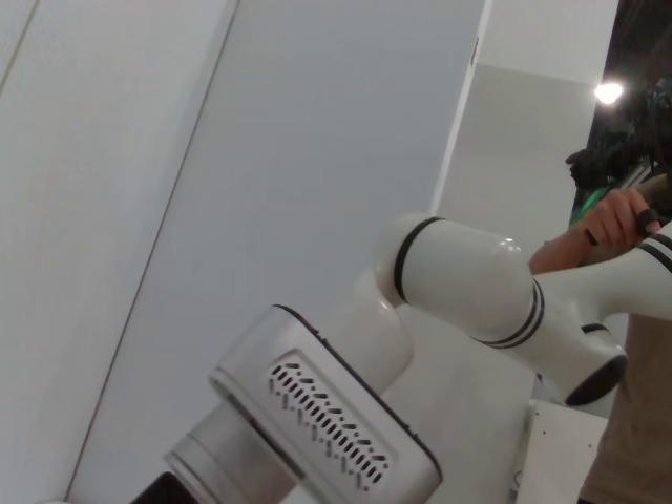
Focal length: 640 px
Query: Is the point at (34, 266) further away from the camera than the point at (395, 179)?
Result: Nope
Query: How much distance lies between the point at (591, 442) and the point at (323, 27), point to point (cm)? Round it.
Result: 130 centimetres
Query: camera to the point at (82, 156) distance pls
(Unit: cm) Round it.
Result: 75 centimetres
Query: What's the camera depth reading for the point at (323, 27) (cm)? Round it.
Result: 103 centimetres
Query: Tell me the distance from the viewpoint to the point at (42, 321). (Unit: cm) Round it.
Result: 75 centimetres
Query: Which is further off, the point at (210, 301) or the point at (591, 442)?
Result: The point at (591, 442)
